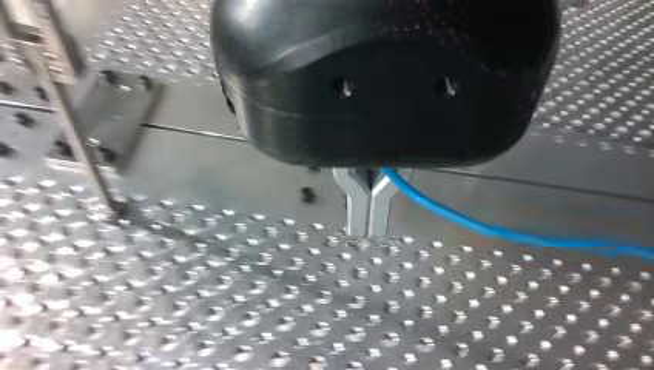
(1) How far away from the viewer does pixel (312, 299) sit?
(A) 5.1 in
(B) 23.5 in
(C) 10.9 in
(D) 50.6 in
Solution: C
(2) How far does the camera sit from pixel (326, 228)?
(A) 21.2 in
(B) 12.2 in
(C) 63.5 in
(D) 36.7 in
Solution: B
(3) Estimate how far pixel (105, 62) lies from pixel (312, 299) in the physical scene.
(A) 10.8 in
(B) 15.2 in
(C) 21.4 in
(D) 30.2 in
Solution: A
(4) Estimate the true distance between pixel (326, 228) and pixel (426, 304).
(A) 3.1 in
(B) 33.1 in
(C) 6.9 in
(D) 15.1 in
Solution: A
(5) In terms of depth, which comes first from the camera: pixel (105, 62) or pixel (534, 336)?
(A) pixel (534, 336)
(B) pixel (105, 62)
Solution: A
